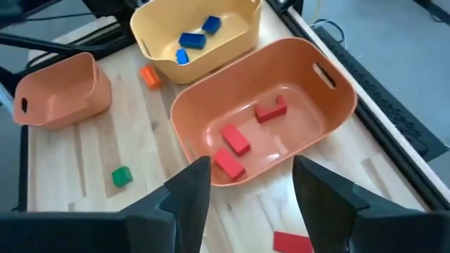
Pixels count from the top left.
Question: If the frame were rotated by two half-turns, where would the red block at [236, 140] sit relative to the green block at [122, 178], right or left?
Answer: right

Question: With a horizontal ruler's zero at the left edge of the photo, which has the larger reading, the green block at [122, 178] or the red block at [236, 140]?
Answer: the red block

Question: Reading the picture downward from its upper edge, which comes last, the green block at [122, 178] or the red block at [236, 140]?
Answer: the green block

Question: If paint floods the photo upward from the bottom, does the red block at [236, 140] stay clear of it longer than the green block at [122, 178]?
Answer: yes

